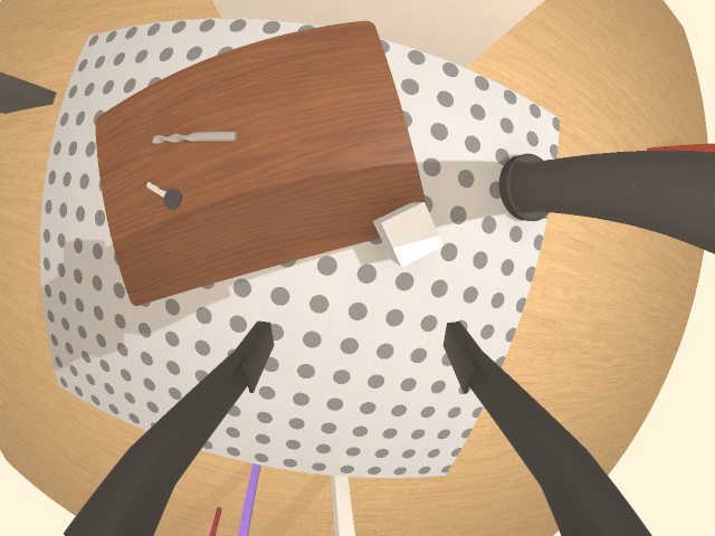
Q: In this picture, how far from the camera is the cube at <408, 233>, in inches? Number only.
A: 10.9
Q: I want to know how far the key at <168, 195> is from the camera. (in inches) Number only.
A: 11.2
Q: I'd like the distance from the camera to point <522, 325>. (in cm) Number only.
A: 135.2
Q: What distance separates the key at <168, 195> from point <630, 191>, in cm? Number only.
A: 45.0
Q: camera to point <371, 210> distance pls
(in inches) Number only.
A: 12.5
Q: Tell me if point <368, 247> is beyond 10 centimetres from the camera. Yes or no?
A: yes
